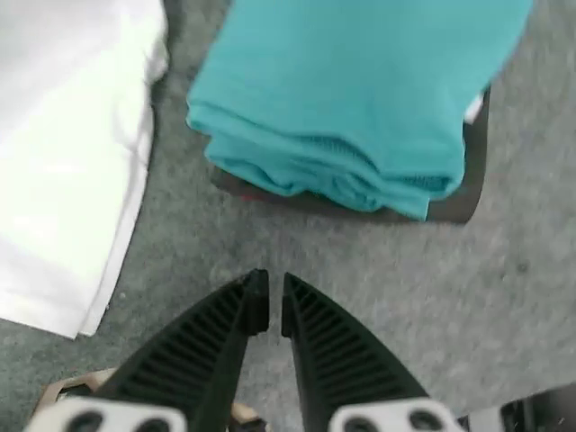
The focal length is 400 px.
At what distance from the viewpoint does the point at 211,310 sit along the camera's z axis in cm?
11.3

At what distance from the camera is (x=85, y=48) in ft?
0.78

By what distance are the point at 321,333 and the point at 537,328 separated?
0.28 meters

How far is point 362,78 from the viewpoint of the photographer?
0.691 ft

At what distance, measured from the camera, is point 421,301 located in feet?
0.96

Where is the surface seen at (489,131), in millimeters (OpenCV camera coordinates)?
(143, -63, 303)

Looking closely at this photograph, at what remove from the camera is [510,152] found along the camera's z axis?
0.31m

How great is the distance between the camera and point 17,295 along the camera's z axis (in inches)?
9.08

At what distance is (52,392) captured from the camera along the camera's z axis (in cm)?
23.6

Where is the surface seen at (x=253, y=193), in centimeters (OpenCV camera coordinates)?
(-2.5, -1.3, 23.3)

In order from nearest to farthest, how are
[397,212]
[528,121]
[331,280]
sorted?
1. [397,212]
2. [331,280]
3. [528,121]

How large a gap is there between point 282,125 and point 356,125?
3.8 cm

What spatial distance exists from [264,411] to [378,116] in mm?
198

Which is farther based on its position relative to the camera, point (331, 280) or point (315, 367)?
point (331, 280)

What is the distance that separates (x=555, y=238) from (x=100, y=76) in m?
0.34

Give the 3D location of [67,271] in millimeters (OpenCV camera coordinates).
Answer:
(-133, 32, 236)

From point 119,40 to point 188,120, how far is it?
83 millimetres

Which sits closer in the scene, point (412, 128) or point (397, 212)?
point (412, 128)

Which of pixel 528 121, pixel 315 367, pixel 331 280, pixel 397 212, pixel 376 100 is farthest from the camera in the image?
pixel 528 121

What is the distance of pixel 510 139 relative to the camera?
0.31m

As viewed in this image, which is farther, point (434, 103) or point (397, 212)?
point (397, 212)

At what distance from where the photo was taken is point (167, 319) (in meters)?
0.25

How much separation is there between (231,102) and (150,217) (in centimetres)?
9.3
